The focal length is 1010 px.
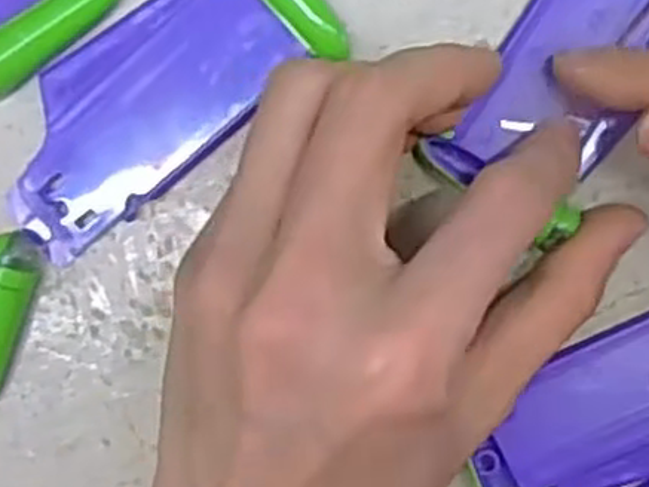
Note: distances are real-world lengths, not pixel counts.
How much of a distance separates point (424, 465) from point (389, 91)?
0.249ft

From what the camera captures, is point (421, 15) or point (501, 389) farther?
point (421, 15)

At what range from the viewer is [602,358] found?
0.805 feet

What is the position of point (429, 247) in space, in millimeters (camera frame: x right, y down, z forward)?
(21, 1, 198)

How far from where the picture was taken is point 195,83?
0.799 ft

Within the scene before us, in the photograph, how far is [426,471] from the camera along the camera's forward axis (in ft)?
0.675

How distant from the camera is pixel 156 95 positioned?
0.243m

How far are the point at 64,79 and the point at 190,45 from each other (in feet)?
0.100

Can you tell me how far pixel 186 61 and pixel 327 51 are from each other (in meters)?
0.034

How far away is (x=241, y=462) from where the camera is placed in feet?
0.669

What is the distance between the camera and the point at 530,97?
0.239 metres

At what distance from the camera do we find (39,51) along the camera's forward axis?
0.242 metres

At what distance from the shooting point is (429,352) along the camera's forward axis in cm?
18.4

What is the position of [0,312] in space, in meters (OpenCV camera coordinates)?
(-0.078, 0.017, 0.244)

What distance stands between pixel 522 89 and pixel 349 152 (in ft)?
0.209

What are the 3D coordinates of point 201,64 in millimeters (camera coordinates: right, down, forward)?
(-29, -42, 243)

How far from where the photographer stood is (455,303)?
7.47 inches

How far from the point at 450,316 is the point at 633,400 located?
0.263ft

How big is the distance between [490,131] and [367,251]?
0.203 feet
